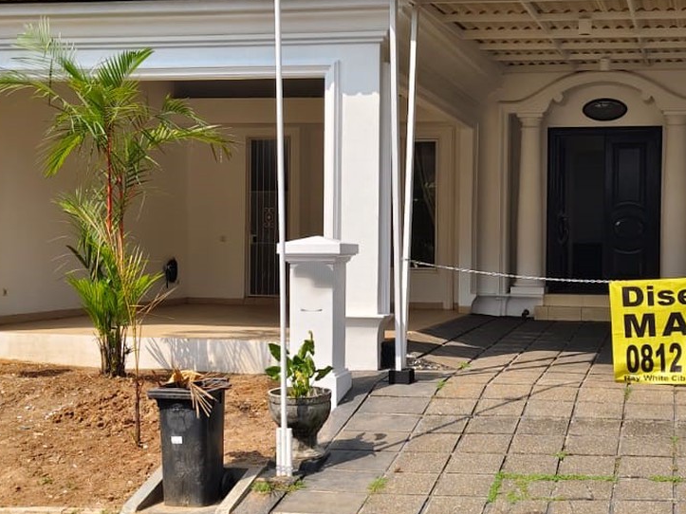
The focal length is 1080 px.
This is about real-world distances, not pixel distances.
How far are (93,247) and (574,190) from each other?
23.2 ft

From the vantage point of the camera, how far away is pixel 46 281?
14019mm

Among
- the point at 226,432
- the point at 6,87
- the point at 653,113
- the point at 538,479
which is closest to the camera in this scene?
the point at 538,479

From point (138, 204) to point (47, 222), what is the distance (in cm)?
172

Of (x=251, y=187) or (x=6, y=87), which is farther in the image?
(x=251, y=187)

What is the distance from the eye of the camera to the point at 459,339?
39.6ft

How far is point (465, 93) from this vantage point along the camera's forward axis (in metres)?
13.6

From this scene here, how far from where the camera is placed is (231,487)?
779 centimetres

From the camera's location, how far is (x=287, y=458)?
25.4 ft

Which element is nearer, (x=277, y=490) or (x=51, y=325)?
(x=277, y=490)

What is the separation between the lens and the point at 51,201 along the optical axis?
1412 cm

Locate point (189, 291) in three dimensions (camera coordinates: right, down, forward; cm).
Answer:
(-226, 52, 1648)

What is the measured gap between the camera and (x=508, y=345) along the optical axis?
11717mm

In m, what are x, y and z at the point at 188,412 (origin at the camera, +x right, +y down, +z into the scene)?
(-1.03, 1.05, 7.48)

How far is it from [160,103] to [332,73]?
6.39 metres

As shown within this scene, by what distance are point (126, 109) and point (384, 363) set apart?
11.0 feet

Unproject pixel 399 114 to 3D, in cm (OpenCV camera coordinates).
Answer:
(62, -153, 1160)

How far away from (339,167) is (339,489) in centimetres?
393

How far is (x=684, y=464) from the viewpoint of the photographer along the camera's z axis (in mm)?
7490

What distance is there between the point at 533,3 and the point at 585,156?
4.75 meters

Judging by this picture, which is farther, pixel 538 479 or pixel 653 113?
pixel 653 113

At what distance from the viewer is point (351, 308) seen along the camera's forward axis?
404 inches

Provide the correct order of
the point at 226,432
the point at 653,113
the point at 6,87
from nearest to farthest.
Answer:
the point at 226,432 → the point at 6,87 → the point at 653,113
